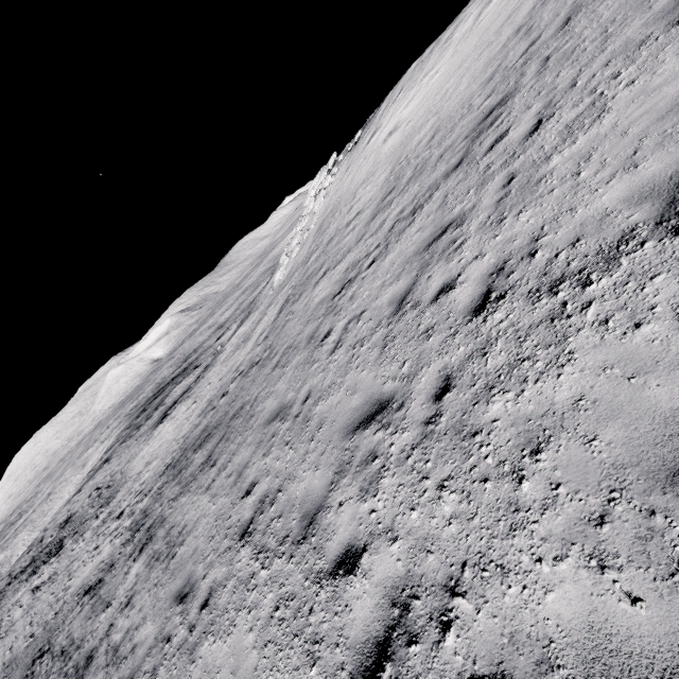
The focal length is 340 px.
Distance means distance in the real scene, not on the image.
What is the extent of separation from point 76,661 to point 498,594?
1459 cm

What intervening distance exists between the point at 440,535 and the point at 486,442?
3.24ft

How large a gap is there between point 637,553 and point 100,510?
32075 mm

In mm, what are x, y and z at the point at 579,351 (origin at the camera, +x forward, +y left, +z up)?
(3156, -2234, -113)

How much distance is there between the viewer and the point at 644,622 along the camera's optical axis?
1938 mm

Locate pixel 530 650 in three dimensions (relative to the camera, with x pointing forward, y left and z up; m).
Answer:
(2.26, -1.27, -2.07)

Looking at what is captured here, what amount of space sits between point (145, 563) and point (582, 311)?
13404mm

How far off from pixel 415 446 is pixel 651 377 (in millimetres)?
2374

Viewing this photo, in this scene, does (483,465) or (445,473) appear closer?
(483,465)

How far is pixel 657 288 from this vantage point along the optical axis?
292cm

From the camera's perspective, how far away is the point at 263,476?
7.28 meters

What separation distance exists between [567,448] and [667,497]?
0.67 meters

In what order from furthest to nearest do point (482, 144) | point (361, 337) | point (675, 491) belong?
point (482, 144) → point (361, 337) → point (675, 491)

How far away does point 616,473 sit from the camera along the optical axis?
95.3 inches

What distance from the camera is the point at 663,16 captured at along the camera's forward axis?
16.7ft

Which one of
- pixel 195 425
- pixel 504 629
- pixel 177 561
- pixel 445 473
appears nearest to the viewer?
pixel 504 629

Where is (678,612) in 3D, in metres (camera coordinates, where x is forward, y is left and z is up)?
(1.86, -1.86, -1.50)

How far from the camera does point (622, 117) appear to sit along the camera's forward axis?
4535 millimetres

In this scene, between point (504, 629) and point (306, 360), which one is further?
point (306, 360)

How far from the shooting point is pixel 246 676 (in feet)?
14.0

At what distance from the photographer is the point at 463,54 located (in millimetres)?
13430

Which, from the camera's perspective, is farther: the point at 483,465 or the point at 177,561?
the point at 177,561

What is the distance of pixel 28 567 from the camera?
28797mm
